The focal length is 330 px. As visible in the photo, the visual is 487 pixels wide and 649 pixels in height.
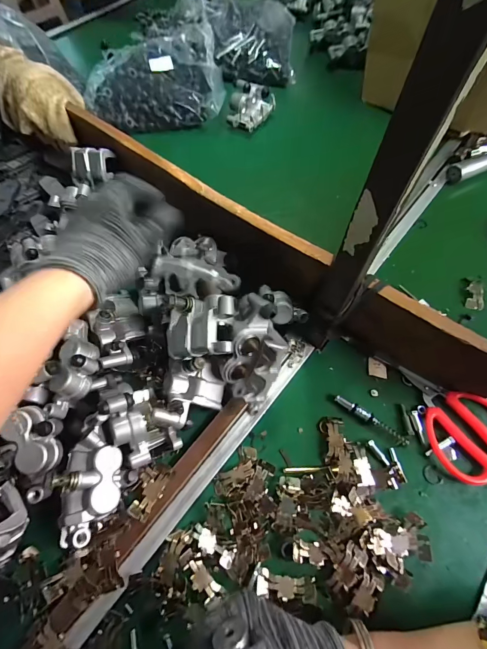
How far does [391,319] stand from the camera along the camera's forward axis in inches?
13.87

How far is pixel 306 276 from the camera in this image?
373mm

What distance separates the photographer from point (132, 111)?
58.8 centimetres

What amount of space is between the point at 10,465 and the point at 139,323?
0.185 meters

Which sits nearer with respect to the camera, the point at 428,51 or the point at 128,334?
the point at 428,51

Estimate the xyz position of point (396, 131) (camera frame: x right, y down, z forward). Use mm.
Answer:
(84, -107, 180)

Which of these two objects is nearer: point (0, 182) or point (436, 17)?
point (436, 17)

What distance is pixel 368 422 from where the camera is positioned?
36.4cm

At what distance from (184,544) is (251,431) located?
0.410 ft

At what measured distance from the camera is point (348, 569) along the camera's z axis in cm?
30.0

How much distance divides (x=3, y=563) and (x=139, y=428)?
16.8 centimetres

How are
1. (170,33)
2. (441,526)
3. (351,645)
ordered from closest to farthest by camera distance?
(351,645)
(441,526)
(170,33)

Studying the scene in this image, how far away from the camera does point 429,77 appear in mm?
153

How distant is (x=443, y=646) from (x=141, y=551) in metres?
0.257

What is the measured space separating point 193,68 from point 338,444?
27.21 inches

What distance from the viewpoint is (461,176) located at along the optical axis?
0.543m

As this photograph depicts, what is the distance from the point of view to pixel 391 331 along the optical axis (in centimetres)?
36.6

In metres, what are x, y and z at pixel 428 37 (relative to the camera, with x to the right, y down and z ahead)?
(0.082, -0.127, 0.145)

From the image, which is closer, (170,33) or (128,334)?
(128,334)

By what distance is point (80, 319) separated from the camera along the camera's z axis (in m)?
0.383

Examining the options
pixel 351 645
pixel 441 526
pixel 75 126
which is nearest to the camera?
pixel 351 645

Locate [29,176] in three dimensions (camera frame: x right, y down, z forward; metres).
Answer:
(-0.350, -0.242, 0.535)

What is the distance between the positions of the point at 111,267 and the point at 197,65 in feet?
1.971
